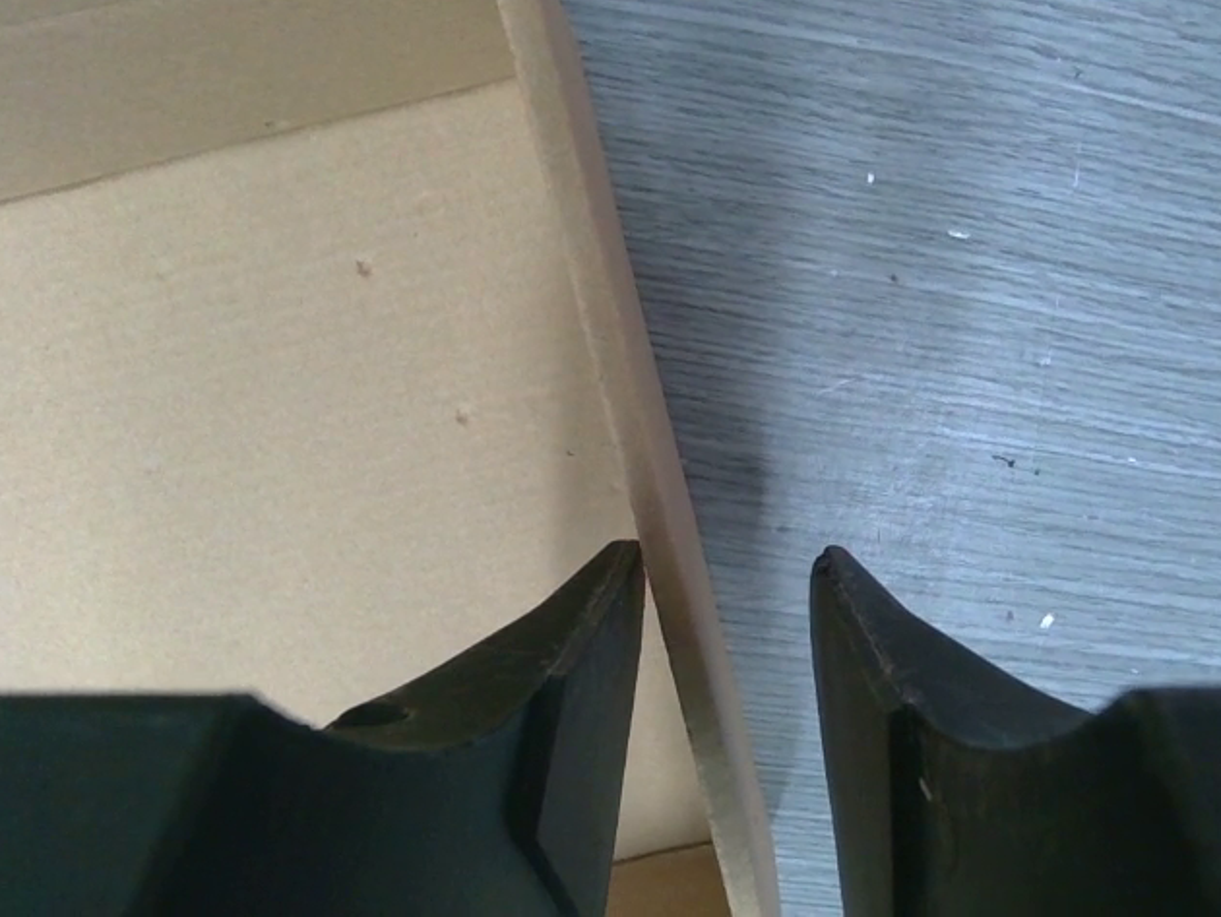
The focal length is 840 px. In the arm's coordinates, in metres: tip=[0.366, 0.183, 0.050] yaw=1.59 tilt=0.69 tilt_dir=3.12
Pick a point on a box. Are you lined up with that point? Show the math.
Box: pixel (299, 437)
Where the gripper would land if lowered straight down: (717, 512)
Offset right in the picture: about -0.088 m
Offset up in the picture: about 0.018 m
Picture right, in the arm's axes = (cos(yaw), sin(yaw)) = (cos(1.59), sin(1.59)) = (-0.019, 1.000)
Picture up, in the arm's axes = (-sin(yaw), cos(yaw)) = (-1.000, -0.019)
Move = offset right * picture right + offset up * picture up = -0.088 * (-0.019, 1.000) + 0.018 * (-1.000, -0.019) = (-0.016, -0.088) m
New position = tip + move = (0.366, 0.183) + (-0.016, -0.088) = (0.350, 0.095) m
Distance to move = sqrt((-0.016)^2 + (-0.088)^2) = 0.089 m
Lined up (within 0.02 m)? 0.089 >= 0.02, so no
